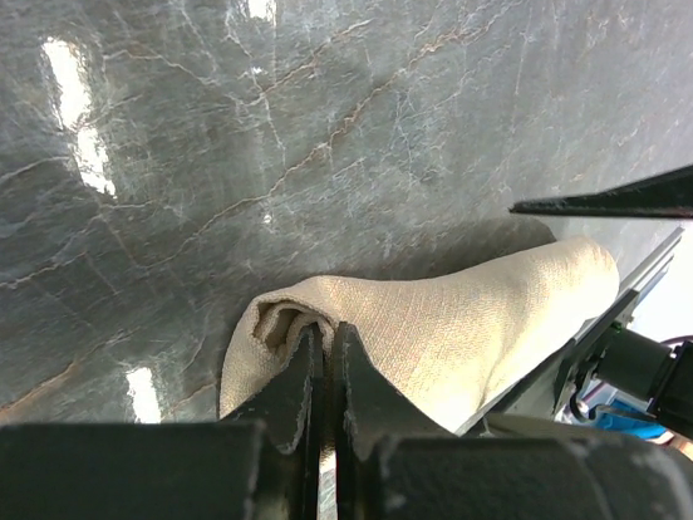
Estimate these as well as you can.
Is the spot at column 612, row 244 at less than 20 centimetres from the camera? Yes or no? no
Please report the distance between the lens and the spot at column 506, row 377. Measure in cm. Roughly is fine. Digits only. 21
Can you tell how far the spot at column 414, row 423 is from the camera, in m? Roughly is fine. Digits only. 0.03
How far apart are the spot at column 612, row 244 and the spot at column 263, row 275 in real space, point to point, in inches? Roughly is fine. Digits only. 15
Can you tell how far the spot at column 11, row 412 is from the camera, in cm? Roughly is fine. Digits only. 10
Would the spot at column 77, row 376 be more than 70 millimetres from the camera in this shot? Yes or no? yes
